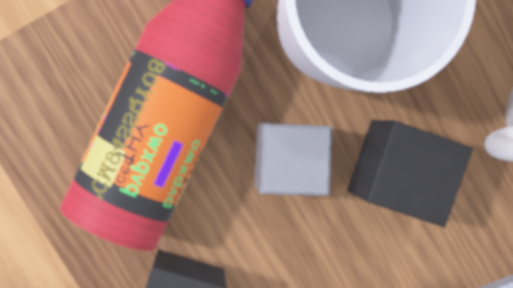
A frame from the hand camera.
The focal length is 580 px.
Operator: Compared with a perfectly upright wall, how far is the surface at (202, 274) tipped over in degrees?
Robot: roughly 1 deg
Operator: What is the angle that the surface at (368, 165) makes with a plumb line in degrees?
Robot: roughly 0 deg
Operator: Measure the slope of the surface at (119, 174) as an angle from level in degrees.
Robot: roughly 10 deg
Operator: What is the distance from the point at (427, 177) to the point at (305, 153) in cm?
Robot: roughly 5.8 centimeters
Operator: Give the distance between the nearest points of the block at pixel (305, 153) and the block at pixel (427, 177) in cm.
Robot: roughly 1.6 centimeters
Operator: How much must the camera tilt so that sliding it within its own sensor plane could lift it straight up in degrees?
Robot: roughly 84 deg
